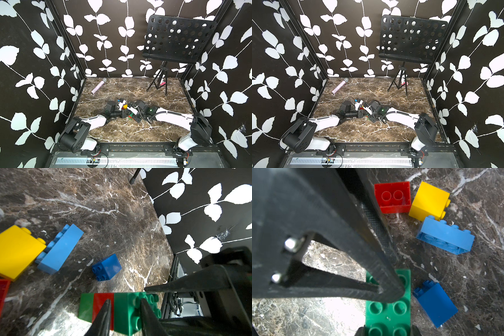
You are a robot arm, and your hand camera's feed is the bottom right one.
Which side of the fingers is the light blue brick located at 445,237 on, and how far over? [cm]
The side-to-side move that centers the gripper on the light blue brick located at 445,237 is 7.2 centimeters to the right.
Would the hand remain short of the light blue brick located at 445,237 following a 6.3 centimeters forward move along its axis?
yes
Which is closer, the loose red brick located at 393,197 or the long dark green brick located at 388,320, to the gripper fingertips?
The jaws are nearer to one of the loose red brick located at 393,197 and the long dark green brick located at 388,320, namely the long dark green brick.
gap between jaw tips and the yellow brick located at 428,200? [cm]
The distance separating the yellow brick located at 428,200 from the fingertips is 14.7 centimeters.
